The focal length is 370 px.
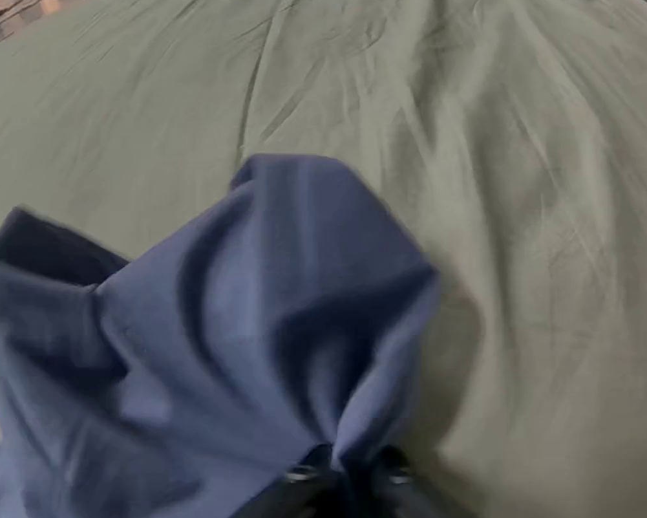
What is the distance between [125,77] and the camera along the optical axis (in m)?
0.239

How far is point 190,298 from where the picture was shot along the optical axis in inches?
4.89

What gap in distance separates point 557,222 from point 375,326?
98mm

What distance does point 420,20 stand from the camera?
0.251 metres

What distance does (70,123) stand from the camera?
0.708 ft

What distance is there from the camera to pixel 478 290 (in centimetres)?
12.6

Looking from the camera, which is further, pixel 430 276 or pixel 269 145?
pixel 269 145

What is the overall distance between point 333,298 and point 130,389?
85 mm

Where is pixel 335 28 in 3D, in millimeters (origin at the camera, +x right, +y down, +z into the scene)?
(6, -175, 246)

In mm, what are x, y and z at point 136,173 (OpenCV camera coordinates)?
(-98, -46, 174)

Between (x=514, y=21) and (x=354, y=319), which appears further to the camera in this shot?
(x=514, y=21)

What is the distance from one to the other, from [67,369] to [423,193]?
0.166m

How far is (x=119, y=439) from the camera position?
0.108 m

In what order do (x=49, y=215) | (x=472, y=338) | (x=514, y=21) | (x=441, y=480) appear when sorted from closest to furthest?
1. (x=441, y=480)
2. (x=472, y=338)
3. (x=49, y=215)
4. (x=514, y=21)

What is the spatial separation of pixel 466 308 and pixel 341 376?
0.051 metres

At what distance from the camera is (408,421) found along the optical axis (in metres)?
0.103

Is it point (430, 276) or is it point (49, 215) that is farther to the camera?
point (49, 215)

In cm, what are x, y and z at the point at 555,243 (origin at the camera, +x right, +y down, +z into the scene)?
(9.7, -0.8, 13.4)

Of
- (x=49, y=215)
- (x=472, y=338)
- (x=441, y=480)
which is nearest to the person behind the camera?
(x=441, y=480)

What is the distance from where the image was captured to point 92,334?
128 millimetres

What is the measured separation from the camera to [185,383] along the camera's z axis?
116 millimetres

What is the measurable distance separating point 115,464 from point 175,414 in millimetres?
31

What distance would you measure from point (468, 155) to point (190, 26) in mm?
276
